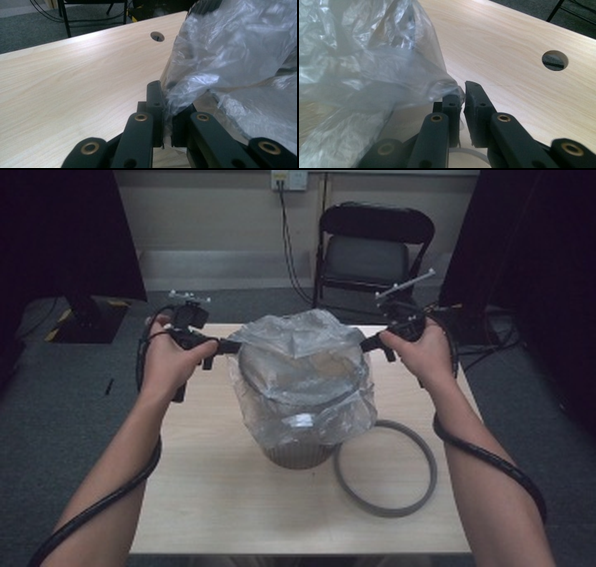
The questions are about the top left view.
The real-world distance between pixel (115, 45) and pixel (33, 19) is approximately 126.3 centimeters.
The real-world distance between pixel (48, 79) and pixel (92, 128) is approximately 14.7 centimeters.
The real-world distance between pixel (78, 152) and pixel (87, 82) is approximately 32.1 centimeters.
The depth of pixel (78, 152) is 5.2 centimeters.
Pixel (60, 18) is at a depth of 133.4 centimeters.
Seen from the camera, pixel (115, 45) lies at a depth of 43.4 centimeters.
